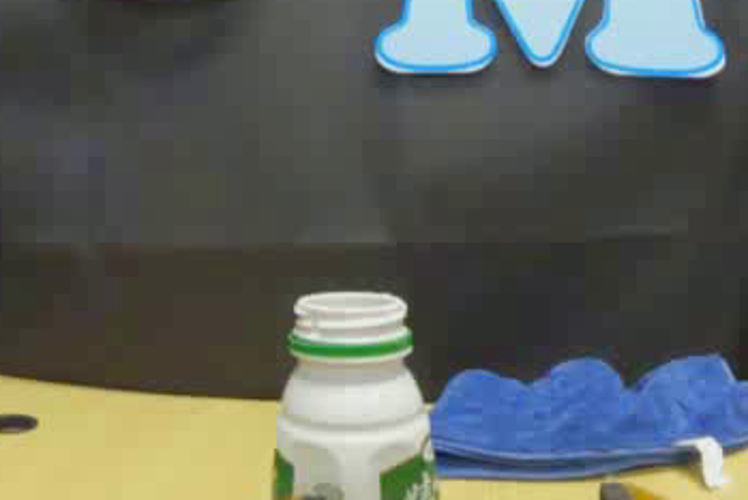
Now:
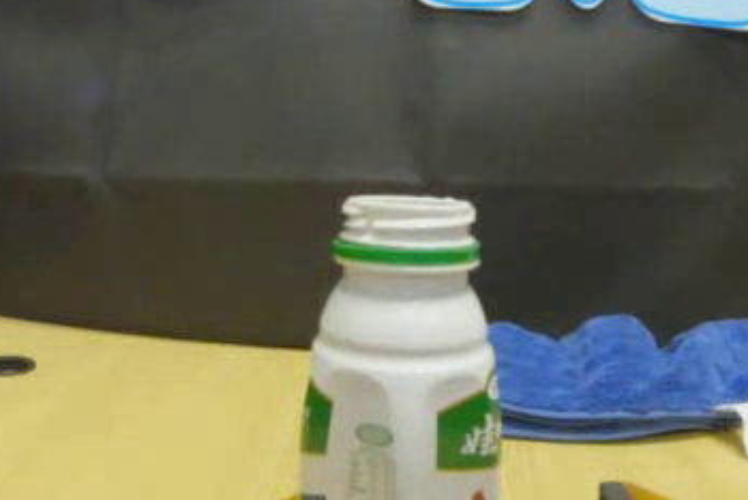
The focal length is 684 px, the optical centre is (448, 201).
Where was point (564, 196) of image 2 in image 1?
[529, 248]
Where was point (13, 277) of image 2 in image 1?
[10, 340]
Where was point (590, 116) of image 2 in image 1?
[550, 169]
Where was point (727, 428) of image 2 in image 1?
[689, 461]
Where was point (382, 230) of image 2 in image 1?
[326, 329]
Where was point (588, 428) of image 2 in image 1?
[554, 467]
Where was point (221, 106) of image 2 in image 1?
[199, 172]
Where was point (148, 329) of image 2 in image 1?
[141, 385]
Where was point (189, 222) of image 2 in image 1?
[174, 283]
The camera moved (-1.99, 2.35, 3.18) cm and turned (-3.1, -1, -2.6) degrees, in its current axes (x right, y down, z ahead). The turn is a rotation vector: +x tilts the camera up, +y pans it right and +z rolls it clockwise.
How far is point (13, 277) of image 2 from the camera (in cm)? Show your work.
Same point in image 1: (10, 340)
Lens distortion: too large to triangulate
Estimated depth: about 62.1 cm
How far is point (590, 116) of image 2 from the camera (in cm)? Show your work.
Same point in image 1: (550, 169)
Lens distortion: too large to triangulate
Estimated depth: about 62.5 cm
